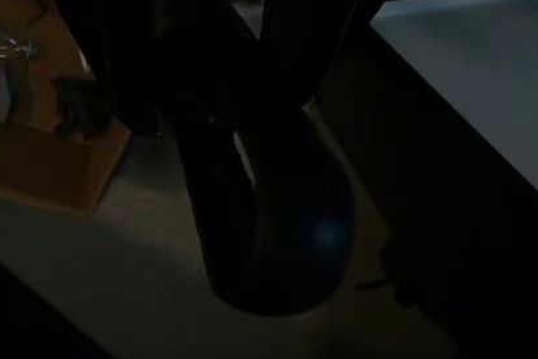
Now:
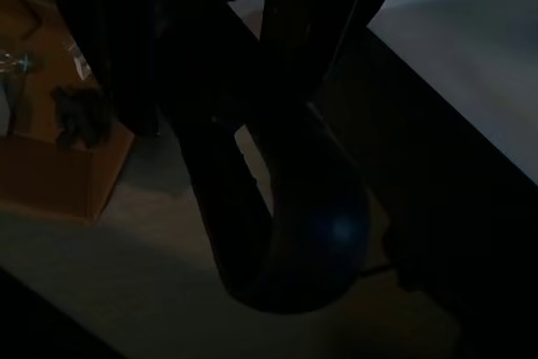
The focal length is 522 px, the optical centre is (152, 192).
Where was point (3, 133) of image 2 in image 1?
[2, 120]
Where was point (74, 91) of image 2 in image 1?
[76, 81]
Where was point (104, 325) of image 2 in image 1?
[94, 323]
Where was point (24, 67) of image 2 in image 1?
[27, 54]
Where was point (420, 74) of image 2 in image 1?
[427, 81]
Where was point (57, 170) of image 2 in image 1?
[54, 160]
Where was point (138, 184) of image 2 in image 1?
[136, 181]
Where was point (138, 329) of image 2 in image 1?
[128, 330]
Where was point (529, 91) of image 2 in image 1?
out of view
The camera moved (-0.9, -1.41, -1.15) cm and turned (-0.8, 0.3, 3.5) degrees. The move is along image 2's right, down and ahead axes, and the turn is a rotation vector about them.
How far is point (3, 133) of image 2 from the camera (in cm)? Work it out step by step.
Same point in image 1: (2, 120)
Lens distortion: small
Without the rotation = (2, 120) rotated by (0.8, -0.3, -3.5) degrees = (-6, 122)
Disparity in y = 122 − 133 = -11 px
Pixels from centre = 122 − 192 = -70 px
Depth = (focal length × move down − pixels from centre × move ahead) ÷ disparity = (522 × (-1.41) − (-70) × (-1.15)) ÷ (-11) = (-736.02 − 80.5) ÷ (-11) = -816.52 ÷ (-11) = 74.2 cm
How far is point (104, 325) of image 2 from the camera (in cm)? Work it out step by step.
Same point in image 1: (94, 323)
Lens distortion: small
Without the rotation = (94, 323) rotated by (0.8, -0.3, -3.5) degrees = (99, 319)
Disparity in y = 319 − 325 = -6 px, too small to triangulate
Estimated depth ≈ 106.6 cm
